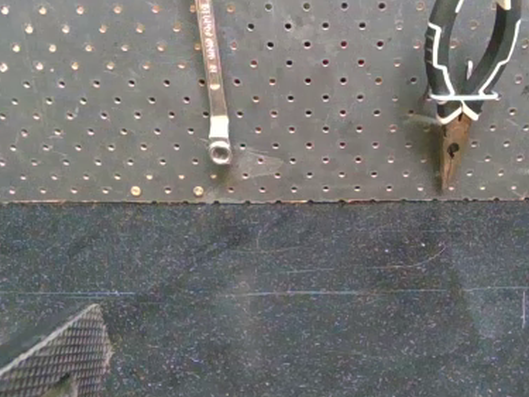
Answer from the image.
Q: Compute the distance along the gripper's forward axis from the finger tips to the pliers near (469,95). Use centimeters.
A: 22.7 cm
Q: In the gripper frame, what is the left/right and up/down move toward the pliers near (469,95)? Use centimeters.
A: right: 8.7 cm / down: 2.3 cm
